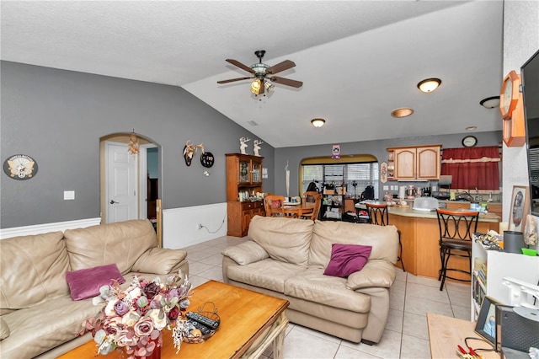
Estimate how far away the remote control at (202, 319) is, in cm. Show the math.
Edges: (186, 313), (218, 326)
Actual size across the line of sight ≈ 22.0 cm
Size in pixels = √((218 − 186)² + (326 − 313)²) = 35 px
Focal length ≈ 240 px
Distance = focal length × actual size ÷ size in pixels = 240 × 22.0 ÷ 35 = 150.9 cm
